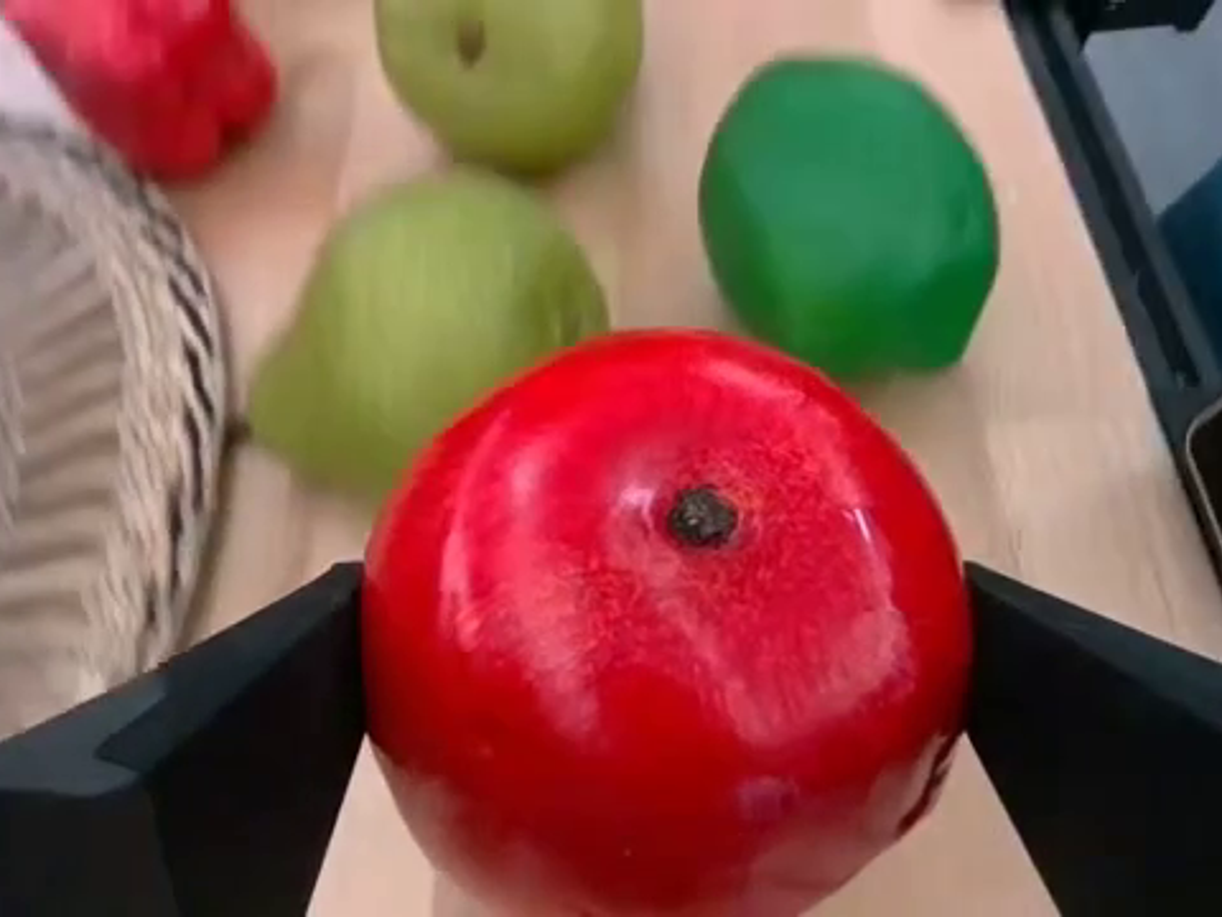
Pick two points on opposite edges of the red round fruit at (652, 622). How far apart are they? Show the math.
Physical span ≈ 6.6 cm
Edges: (365, 622), (971, 622)
Span in the image = 971 - 365 = 606 px
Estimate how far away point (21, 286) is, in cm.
26.7
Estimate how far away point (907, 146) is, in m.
0.185
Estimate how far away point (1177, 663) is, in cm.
7.5
